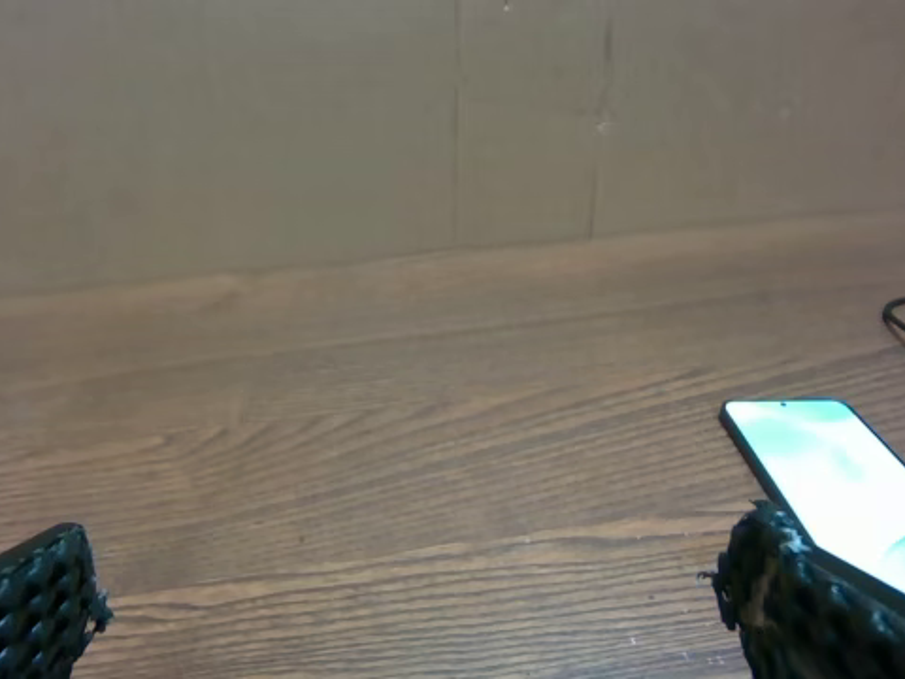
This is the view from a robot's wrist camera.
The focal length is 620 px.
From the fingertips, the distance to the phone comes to 32 cm.
